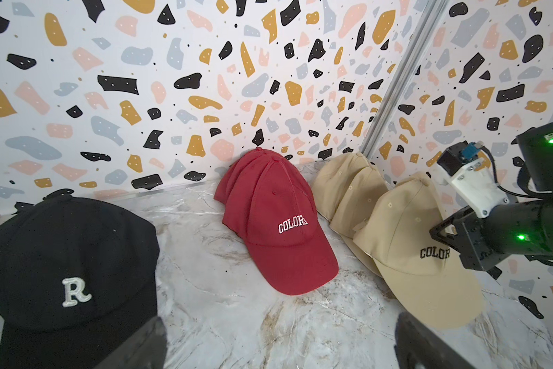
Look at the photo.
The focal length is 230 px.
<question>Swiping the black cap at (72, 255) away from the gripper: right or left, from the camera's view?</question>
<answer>Left.</answer>
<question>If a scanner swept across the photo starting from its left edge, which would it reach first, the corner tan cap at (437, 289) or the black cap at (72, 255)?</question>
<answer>The black cap.</answer>
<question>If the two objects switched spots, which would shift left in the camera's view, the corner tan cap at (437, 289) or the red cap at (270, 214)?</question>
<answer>The corner tan cap.</answer>
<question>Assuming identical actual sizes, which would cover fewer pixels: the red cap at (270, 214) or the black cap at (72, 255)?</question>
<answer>The red cap.</answer>
